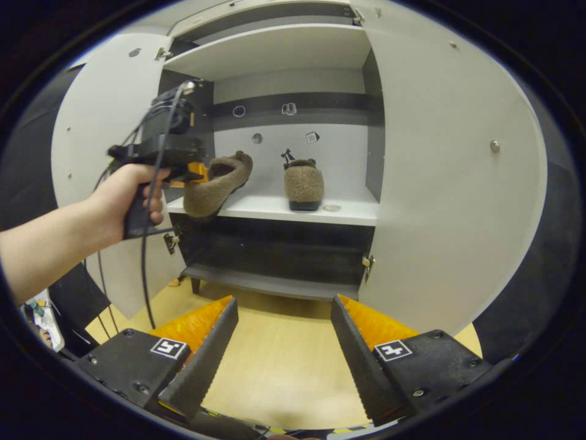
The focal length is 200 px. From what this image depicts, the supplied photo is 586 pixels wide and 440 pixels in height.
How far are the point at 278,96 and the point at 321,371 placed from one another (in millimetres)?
798

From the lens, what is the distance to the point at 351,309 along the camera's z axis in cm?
11.8

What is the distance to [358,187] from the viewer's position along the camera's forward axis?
522 millimetres

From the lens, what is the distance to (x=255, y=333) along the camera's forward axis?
14.78 inches

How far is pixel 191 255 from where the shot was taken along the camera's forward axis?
0.479 meters

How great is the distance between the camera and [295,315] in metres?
0.438

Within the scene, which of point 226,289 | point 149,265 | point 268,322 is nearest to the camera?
point 149,265

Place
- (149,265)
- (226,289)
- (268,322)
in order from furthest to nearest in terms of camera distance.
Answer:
(226,289) → (268,322) → (149,265)

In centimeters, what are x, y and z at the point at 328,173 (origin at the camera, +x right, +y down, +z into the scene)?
(10.4, -15.5, 56.3)

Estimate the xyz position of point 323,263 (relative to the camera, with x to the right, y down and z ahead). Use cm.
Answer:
(7.5, 12.2, 47.2)

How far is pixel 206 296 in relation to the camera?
1.576 ft

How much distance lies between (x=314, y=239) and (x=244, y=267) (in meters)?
0.236

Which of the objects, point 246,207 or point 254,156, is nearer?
point 246,207

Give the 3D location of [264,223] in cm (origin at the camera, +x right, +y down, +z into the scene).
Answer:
(-9.2, 1.4, 62.2)

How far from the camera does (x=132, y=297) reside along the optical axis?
0.271 meters

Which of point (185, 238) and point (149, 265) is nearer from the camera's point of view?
point (149, 265)

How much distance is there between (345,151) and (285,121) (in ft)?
0.669

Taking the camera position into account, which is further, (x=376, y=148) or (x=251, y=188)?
(x=251, y=188)

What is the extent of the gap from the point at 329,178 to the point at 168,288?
63.1cm

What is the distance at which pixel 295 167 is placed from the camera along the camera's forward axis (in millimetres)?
338

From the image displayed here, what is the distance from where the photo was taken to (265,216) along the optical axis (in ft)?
1.159

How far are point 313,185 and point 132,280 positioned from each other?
418 mm

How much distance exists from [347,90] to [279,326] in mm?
733
